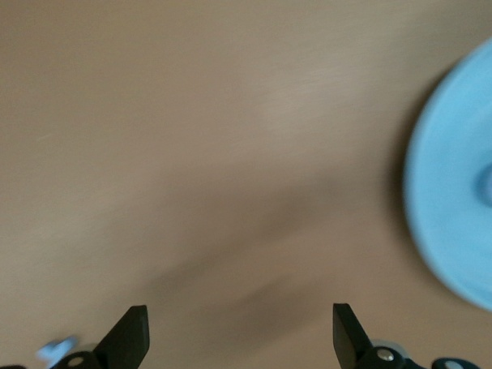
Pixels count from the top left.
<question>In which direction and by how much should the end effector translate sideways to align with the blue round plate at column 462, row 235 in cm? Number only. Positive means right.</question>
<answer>15.8</answer>
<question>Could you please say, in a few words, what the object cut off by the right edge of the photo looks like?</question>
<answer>A round blue plate or lid</answer>
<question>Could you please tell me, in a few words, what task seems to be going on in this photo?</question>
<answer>Possibly moving tabletop items with a gripper</answer>
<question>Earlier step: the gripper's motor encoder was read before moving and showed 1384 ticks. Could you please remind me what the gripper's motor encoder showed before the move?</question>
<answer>The gripper's motor encoder showed 1384 ticks.</answer>
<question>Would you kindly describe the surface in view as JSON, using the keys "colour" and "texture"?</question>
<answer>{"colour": "tan brown", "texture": "smooth"}</answer>
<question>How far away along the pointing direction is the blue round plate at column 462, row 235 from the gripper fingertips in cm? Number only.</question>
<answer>6.4</answer>
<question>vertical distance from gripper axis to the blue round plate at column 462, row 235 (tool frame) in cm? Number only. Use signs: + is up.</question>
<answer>2.4</answer>
